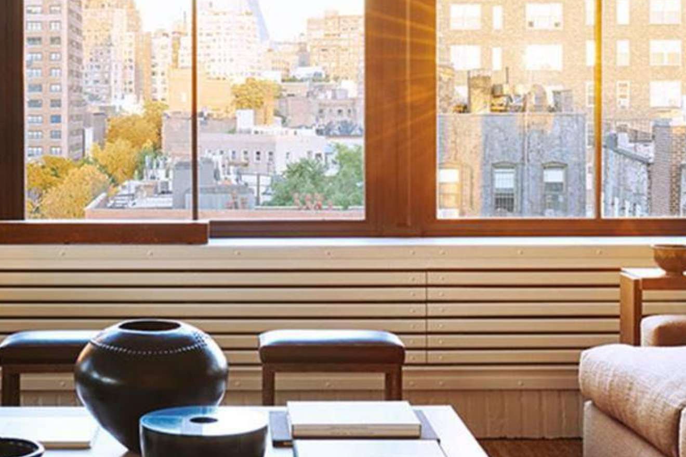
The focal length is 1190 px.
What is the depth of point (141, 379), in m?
2.46
